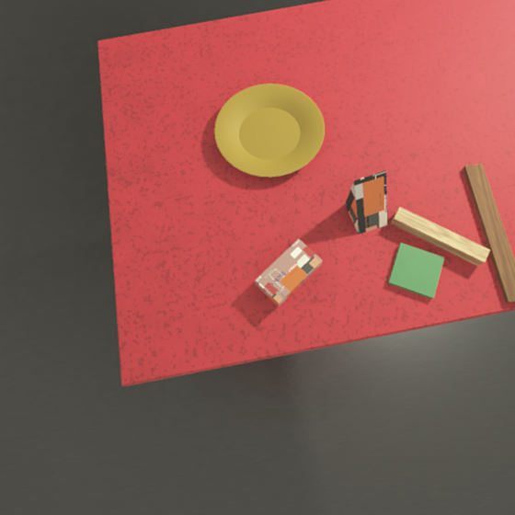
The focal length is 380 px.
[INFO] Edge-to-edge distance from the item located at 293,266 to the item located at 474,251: 13.2 cm
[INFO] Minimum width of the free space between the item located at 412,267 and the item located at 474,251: 1.5 cm
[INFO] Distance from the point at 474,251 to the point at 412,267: 9.2 cm
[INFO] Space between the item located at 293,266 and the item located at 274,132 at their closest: 11.4 cm
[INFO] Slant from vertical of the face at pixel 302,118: 68°
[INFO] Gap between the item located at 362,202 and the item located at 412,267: 3.6 cm
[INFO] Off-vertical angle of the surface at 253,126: 90°
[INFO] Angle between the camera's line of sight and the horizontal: 72°
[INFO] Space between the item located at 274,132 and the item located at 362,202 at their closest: 8.8 cm
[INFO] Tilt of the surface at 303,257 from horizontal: 0°
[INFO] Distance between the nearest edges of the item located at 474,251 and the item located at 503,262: 1.0 cm
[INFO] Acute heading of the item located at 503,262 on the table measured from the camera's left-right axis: 84°
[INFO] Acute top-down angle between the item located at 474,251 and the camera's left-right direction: 30°
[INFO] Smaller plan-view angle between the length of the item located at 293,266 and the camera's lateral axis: 44°
